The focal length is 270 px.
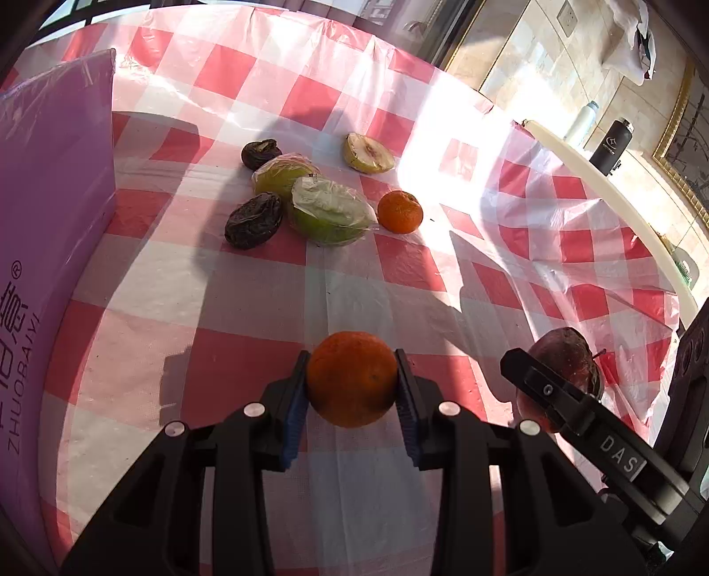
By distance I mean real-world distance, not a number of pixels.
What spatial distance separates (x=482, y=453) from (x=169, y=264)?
0.564 ft

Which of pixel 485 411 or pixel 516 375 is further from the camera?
pixel 485 411

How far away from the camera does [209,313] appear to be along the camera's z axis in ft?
0.417

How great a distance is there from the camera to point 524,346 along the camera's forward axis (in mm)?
211

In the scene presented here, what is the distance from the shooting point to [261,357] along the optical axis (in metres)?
0.124

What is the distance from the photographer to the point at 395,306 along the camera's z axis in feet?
0.593

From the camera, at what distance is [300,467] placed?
0.318 ft

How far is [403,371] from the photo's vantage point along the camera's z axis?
9.9cm

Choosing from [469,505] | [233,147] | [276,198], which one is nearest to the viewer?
[469,505]

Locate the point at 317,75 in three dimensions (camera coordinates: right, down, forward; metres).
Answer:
(-0.040, -0.240, 0.233)

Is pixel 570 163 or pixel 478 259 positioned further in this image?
pixel 570 163

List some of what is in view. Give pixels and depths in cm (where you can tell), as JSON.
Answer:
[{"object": "white bottle", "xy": [581, 122]}, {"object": "black bottle", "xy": [614, 142]}, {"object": "purple box", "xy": [49, 231]}, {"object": "red-and-white checked tablecloth", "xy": [355, 306], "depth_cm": 16.8}]

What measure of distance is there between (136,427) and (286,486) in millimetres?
69

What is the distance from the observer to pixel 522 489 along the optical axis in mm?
45

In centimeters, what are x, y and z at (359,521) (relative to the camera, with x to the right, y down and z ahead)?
(0.3, 10.0, 8.8)

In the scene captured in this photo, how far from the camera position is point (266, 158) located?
0.220m

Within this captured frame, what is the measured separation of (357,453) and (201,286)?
0.386 feet

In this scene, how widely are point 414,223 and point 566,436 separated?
0.197 meters
